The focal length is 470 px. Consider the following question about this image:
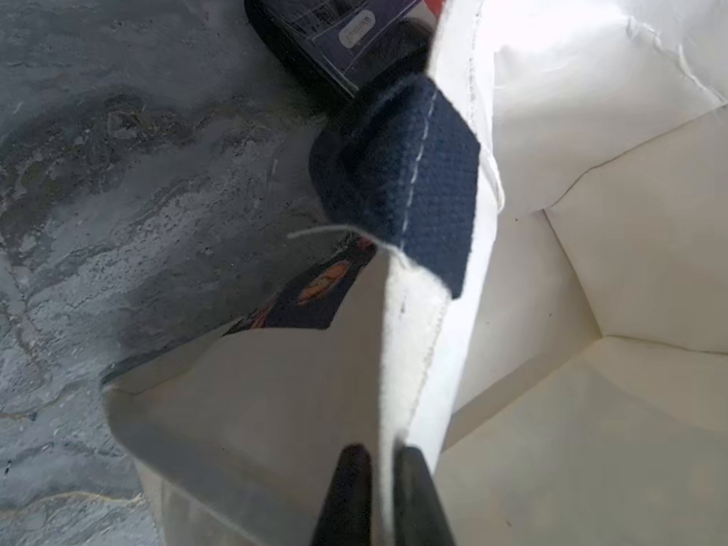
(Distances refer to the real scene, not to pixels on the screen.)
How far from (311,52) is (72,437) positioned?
236 mm

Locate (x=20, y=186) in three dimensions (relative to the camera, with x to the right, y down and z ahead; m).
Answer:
(-0.177, -0.043, 0.252)

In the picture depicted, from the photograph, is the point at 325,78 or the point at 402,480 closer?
the point at 402,480

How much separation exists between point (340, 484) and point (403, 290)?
0.03 meters

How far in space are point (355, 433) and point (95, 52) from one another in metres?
0.27

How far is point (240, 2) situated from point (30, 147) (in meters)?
0.15

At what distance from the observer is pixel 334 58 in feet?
0.96

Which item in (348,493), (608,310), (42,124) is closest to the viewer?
(348,493)

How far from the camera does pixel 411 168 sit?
0.284ft

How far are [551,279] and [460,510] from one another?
0.534 ft

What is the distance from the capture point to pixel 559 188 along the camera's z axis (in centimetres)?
30.8

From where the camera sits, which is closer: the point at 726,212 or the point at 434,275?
the point at 434,275

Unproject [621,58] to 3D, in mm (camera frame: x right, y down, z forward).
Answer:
(106, -82, 180)

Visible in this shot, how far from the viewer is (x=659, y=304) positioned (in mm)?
299

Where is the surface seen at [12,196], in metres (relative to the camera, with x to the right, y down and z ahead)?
(-0.179, -0.038, 0.250)

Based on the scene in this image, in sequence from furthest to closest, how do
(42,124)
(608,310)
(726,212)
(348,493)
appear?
(608,310) > (42,124) > (726,212) > (348,493)

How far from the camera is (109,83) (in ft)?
0.89

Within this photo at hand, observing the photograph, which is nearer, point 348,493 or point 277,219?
point 348,493

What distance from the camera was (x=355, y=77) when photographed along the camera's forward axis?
29.6cm

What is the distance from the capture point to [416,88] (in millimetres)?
91

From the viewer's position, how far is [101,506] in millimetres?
258

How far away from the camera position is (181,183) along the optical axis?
282 mm

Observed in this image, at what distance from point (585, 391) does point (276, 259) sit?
211 millimetres
